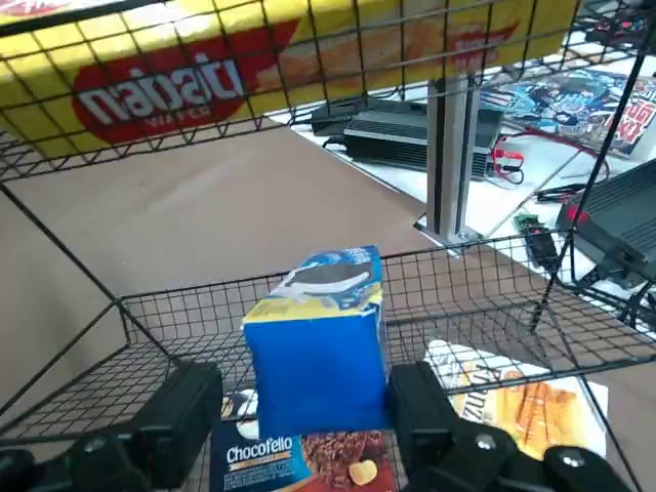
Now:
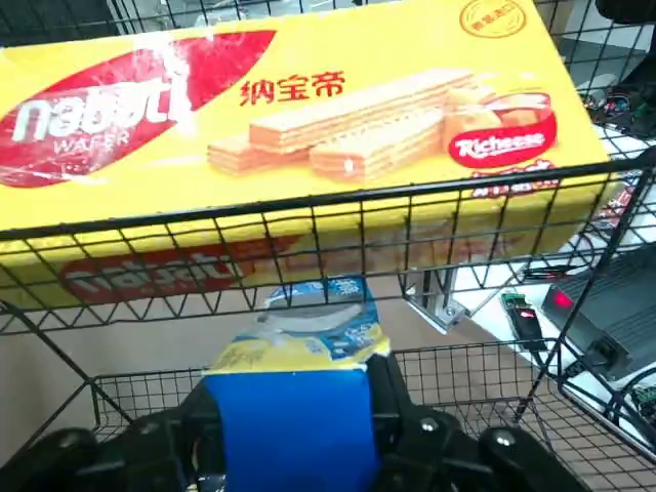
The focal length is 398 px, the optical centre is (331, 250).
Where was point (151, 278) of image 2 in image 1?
[160, 99]
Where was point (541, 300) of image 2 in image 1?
[554, 218]
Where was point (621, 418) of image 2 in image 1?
[637, 319]
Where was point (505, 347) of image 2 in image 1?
[520, 265]
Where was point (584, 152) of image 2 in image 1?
out of view
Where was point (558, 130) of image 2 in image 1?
out of view
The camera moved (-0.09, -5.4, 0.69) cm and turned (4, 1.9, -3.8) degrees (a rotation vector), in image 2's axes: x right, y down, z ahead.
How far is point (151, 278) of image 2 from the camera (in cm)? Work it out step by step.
Same point in image 1: (160, 99)
Lens distortion: small
Corrected for the turn = (160, 99) rotated by (-4, -1.9, 3.8) degrees = (158, 117)
Parallax in y = 117 - 278 = -161 px
Pixels from centre = 117 - 250 = -133 px
Depth = (focal length * move down - pixels from centre * move ahead) / parallax = (398 * (-5.4) - (-133) * 0.69) / (-161) = (-2149.2 - (-91.77)) / (-161) = -2057.43 / (-161) = 12.8 cm
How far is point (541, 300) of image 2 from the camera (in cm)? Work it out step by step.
Same point in image 1: (554, 218)
Lens distortion: small
Corrected for the turn = (554, 218) rotated by (-4, -1.9, 3.8) degrees = (537, 260)
Parallax in y = 260 - 300 = -40 px
Pixels from centre = 260 - 250 = 10 px
Depth = (focal length * move down - pixels from centre * move ahead) / parallax = (398 * (-5.4) - 10 * 0.69) / (-40) = (-2149.2 - 6.9) / (-40) = -2156.1 / (-40) = 53.9 cm
